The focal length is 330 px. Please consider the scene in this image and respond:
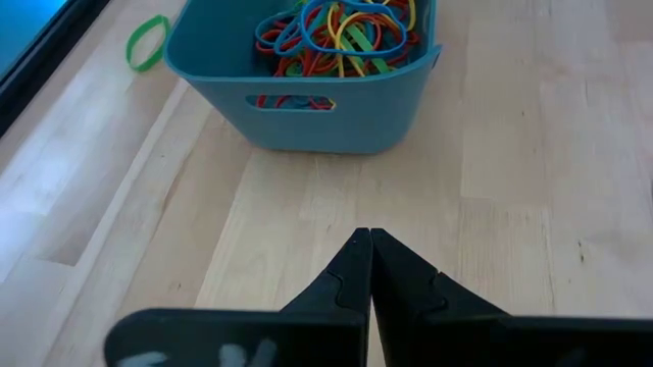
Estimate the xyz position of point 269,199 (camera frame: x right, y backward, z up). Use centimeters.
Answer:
(-3.9, -21.5, -0.8)

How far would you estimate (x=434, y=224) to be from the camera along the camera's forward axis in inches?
7.45

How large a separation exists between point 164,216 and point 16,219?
0.121m

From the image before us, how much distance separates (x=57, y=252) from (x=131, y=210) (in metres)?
0.054

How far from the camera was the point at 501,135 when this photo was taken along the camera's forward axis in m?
0.209

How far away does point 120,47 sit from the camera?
324 millimetres

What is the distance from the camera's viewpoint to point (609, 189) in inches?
7.18

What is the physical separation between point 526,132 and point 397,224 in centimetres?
10.3

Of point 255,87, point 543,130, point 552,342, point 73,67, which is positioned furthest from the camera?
point 73,67

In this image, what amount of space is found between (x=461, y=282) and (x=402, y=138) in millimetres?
92

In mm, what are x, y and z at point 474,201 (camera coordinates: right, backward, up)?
(85, -192, -8)

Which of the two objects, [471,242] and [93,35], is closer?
[471,242]

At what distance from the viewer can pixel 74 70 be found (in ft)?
1.041

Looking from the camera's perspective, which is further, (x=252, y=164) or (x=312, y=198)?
(x=252, y=164)

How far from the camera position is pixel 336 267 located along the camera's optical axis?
76 mm

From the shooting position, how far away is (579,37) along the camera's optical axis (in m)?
0.236

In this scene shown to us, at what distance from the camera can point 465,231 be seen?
184 mm
